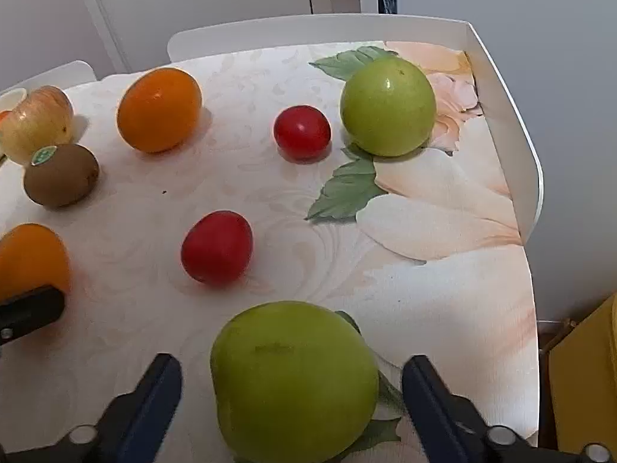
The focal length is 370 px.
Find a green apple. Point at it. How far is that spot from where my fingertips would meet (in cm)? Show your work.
Where the fingertips would meet: pixel (292, 366), depth ~ 12.9 cm
Green apple: pixel (293, 369), depth ~ 8.8 cm
Ahead = object depth - fingertip depth = 8.8 - 12.9 = -4.1 cm
Right of the fingertips ~ 0.0 cm
Down from the fingertips ~ -1.1 cm
Total distance = sqrt(ahead**2 + right**2 + down**2) = sqrt((-4.1)**2 + 0.0**2 + (-1.1)**2) = 4.2 cm
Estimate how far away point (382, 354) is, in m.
0.133
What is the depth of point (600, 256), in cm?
50.5
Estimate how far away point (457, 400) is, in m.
0.077
